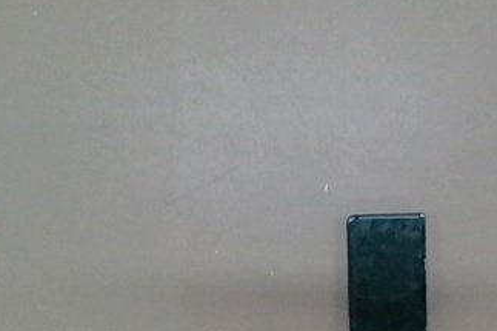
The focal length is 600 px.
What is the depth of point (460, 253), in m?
0.550
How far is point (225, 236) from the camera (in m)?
0.551
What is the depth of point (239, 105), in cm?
54.0
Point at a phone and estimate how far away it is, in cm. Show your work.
Pixel: (385, 245)
Endpoints: (347, 298), (424, 297)
Size in the image = sqrt((424 - 347)^2 + (298 - 297)^2) = 77 px
Physical size ≈ 7.1 cm
Depth = focal length * physical size / size in the image = 600 * 7.1 / 77 = 55.3 cm
